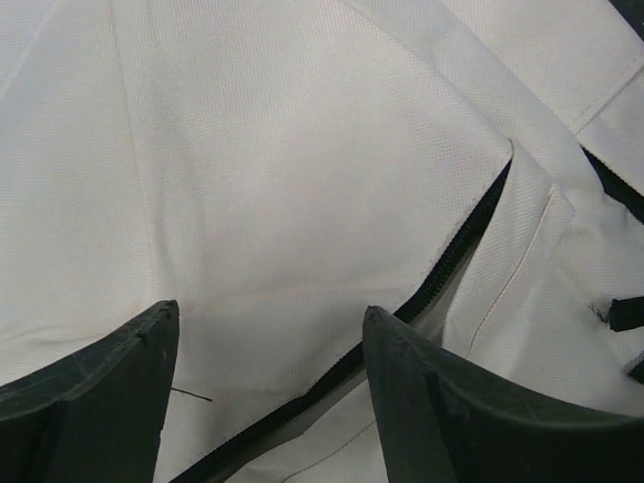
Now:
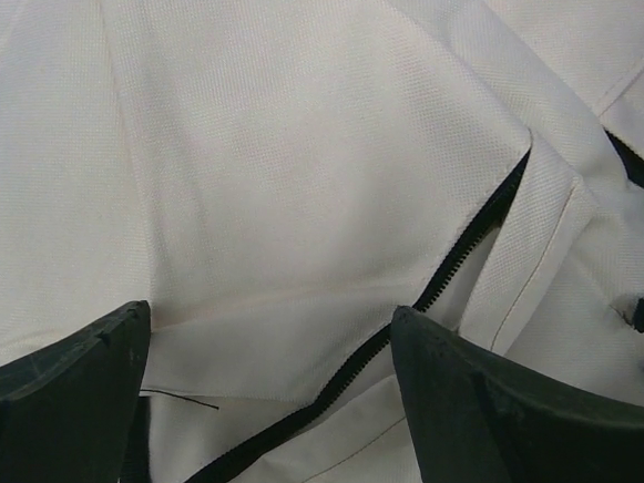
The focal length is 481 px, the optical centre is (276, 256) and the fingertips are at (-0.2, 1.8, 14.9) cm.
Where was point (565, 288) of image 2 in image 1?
[544, 289]
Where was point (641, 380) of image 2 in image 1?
[621, 385]
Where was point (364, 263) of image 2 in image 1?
[353, 265]
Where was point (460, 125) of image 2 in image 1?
[445, 140]
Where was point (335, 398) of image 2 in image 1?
[330, 390]
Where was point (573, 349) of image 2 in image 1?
[553, 348]
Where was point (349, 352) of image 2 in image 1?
[345, 348]
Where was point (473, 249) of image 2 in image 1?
[461, 252]
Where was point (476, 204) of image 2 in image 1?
[463, 212]
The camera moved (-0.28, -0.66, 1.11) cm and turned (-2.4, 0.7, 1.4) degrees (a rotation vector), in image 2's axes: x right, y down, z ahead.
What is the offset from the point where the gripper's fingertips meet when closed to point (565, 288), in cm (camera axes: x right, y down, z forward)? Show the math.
Match in image 1: (544, 289)
Lens distortion: small
With the camera's turn undone = (544, 289) rotated by (2.4, -0.7, -1.4) degrees = (536, 262)
Parallax in x = 536 - 565 = -29 px
Pixels from centre = 536 - 276 = 260 px
Depth = (focal length * move right - pixels from centre * move ahead) / parallax = (481 * (-0.28) - 260 * 1.11) / (-29) = (-134.68 - 288.6) / (-29) = -423.28 / (-29) = 14.6 cm
Right of the camera = (x - centre x) * depth / focal length = (565 - 276) * 14.6 / 481 = 8.8 cm
Down from the camera = (y - centre y) * depth / focal length = (288 - 256) * 14.6 / 481 = 1.0 cm
Offset = (right, down, depth) - fingertips = (8.8, 1.0, 14.6) - (-0.2, 1.8, 14.9) = (9.0, -0.8, -0.3) cm
Between the fingers? no
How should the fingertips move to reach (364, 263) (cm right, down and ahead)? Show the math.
Match in image 1: (353, 265)
Lens distortion: small
With the camera's turn undone = (353, 265) rotated by (2.4, -0.7, -1.4) degrees = (347, 243)
Parallax in y = 243 - 263 = -20 px
Pixels from centre = 243 - 256 = -13 px
Depth = (focal length * move down - pixels from centre * move ahead) / parallax = (481 * (-0.66) - (-13) * 1.11) / (-20) = (-317.46 - (-14.43)) / (-20) = -303.03 / (-20) = 15.2 cm
Right of the camera = (x - centre x) * depth / focal length = (364 - 276) * 15.2 / 481 = 2.8 cm
Down from the camera = (y - centre y) * depth / focal length = (263 - 256) * 15.2 / 481 = 0.2 cm
Offset = (right, down, depth) - fingertips = (2.8, 0.2, 15.2) - (-0.2, 1.8, 14.9) = (3.0, -1.6, 0.3) cm
Between the fingers? maybe
